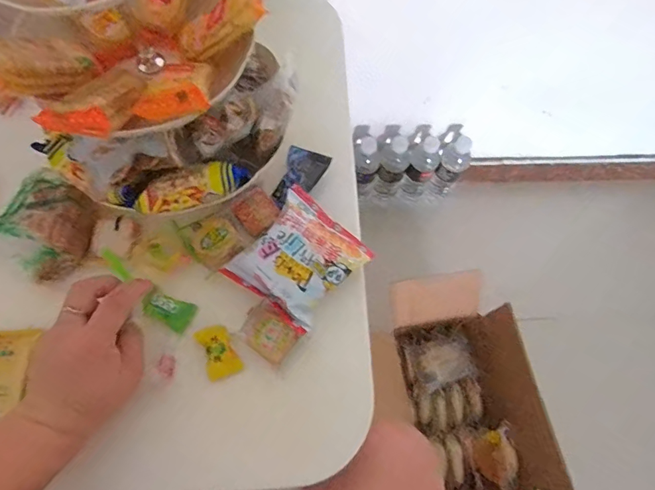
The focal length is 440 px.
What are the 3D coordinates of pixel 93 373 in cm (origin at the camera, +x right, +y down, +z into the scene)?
(-17.5, 9.6, 33.2)

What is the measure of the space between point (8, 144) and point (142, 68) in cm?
30.6

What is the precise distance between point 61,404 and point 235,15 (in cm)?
32.0

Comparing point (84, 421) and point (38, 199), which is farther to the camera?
point (38, 199)

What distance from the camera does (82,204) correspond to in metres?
0.416

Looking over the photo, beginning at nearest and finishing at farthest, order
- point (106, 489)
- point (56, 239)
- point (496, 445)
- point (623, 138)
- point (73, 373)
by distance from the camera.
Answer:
point (73, 373), point (106, 489), point (56, 239), point (496, 445), point (623, 138)

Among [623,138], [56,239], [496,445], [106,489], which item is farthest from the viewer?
[623,138]

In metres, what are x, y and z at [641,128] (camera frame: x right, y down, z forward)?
(0.703, -0.260, 0.993)

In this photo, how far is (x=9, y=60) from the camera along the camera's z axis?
31.8 cm

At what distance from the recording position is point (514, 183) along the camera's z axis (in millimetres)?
1068

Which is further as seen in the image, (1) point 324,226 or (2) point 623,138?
(2) point 623,138

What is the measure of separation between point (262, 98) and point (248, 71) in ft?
0.249

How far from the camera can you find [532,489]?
697mm

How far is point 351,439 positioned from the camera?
0.400m

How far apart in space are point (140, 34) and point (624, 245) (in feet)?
3.540

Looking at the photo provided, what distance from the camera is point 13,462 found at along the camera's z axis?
11.91 inches

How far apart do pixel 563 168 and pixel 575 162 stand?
0.030m

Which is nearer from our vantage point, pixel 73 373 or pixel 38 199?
pixel 73 373

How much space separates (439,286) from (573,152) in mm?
524

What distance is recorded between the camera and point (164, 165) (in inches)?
15.60

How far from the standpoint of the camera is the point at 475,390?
0.824m

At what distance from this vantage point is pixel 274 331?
41.4cm

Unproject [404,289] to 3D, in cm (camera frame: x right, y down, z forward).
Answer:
(13.8, 8.1, 80.0)
